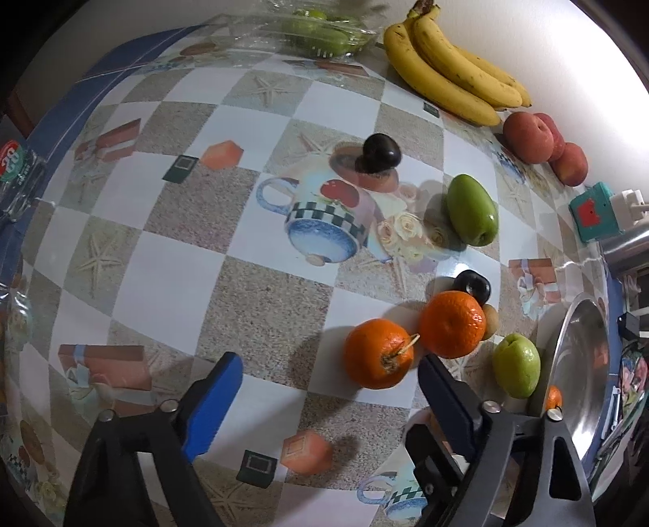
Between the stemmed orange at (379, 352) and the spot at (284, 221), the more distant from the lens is the spot at (284, 221).
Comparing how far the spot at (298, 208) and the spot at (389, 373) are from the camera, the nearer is the spot at (389, 373).
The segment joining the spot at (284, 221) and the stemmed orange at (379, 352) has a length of 9.4 cm.
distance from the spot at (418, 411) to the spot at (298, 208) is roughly 15.1 cm
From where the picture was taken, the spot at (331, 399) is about 13.1 cm away.
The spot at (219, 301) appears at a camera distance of 13.1 cm.
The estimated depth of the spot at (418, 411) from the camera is 13.8 cm.
